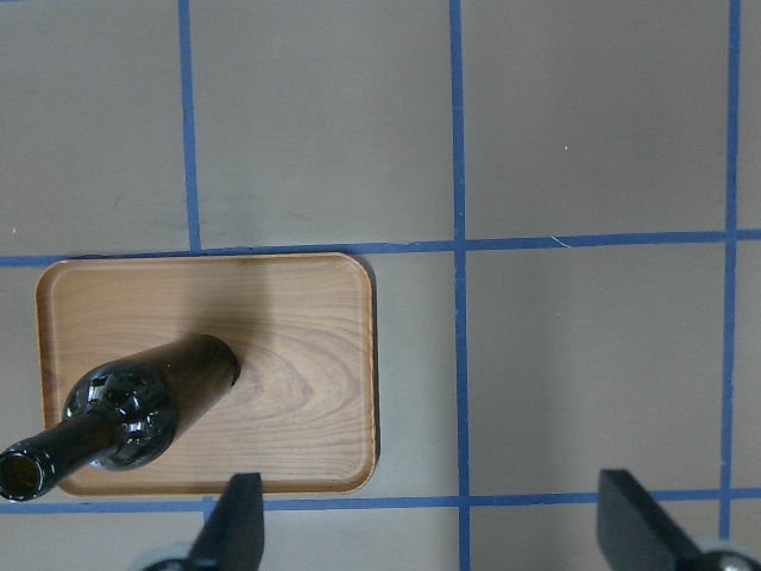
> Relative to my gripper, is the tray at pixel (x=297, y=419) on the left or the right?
left
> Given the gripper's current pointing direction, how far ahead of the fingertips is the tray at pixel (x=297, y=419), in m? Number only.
0.347
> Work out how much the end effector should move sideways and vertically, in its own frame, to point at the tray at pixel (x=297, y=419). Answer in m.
0.096 left, 0.106 down
